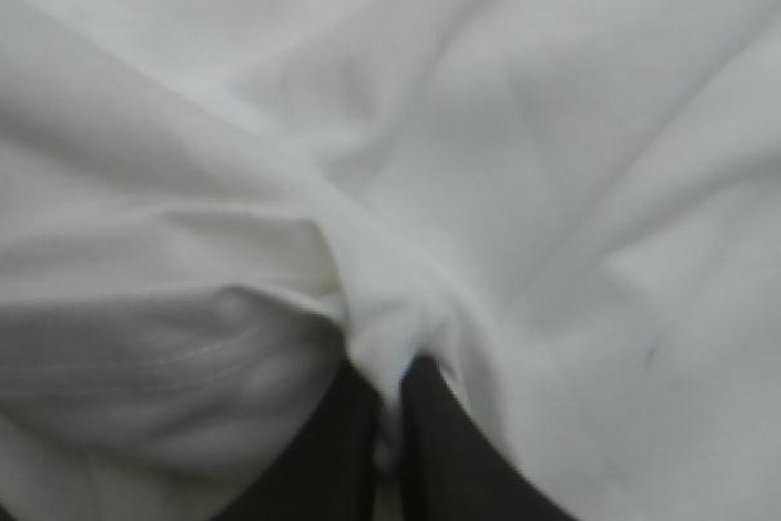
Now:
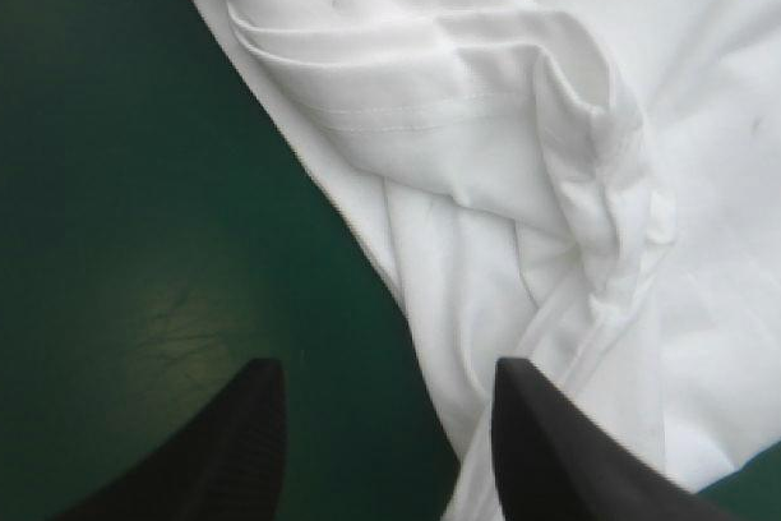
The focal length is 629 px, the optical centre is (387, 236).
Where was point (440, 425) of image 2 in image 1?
out of view
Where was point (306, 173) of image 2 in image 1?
out of view
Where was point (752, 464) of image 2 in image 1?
out of view
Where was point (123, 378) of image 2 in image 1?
out of view
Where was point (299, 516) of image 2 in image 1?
out of view
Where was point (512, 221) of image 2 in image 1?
hidden
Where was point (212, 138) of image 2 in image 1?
out of view
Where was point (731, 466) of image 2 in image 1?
out of view
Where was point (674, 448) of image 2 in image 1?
out of view
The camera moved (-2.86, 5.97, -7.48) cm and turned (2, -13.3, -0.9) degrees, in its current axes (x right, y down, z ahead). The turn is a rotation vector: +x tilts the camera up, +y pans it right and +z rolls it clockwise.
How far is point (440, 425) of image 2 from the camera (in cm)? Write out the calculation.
In image 1: out of view, so can't triangulate
Depth by eye ≈ 21.4 cm
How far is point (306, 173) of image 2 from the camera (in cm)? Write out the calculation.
In image 1: out of view, so can't triangulate
Depth by eye ≈ 20.8 cm
